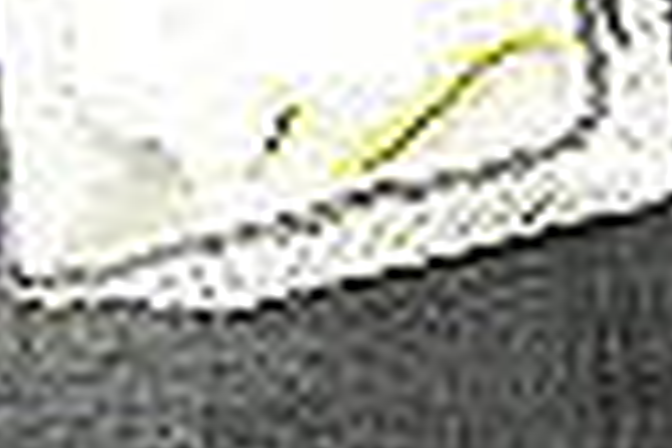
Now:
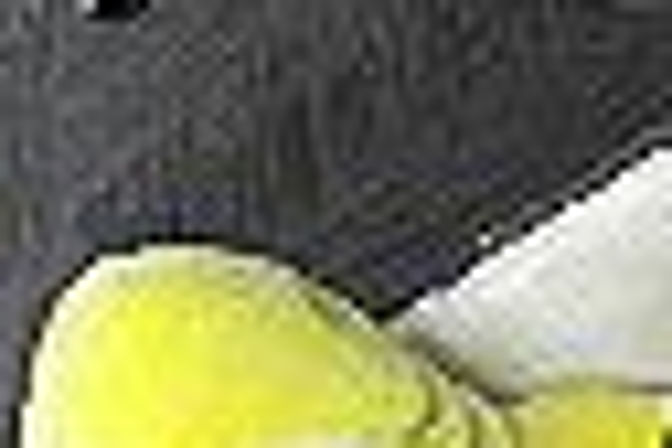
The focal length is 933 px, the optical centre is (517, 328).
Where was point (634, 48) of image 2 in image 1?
out of view
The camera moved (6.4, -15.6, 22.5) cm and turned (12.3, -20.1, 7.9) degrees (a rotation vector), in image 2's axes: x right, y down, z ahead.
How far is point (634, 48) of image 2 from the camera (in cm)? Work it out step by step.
In image 1: out of view, so can't triangulate
Depth by eye ≈ 48.7 cm
